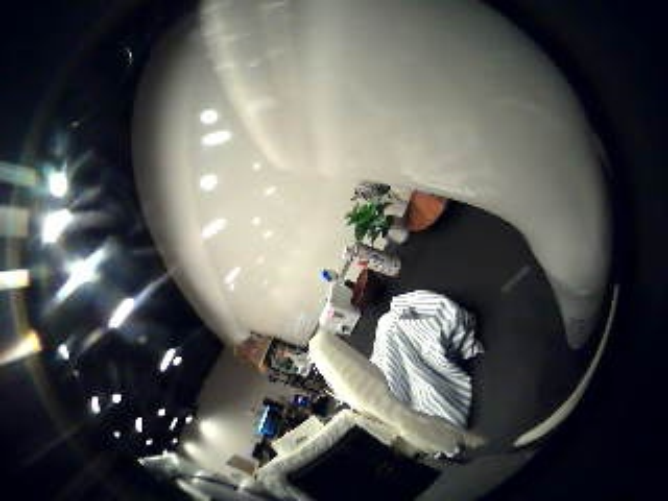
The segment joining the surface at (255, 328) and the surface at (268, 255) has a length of 172.2 cm.
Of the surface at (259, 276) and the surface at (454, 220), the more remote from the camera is the surface at (259, 276).
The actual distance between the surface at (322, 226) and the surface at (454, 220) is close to 67.0 cm.
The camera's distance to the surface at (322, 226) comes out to 88.7 cm.
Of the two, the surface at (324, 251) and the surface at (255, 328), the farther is the surface at (255, 328).
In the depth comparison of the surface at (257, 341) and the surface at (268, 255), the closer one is the surface at (268, 255).
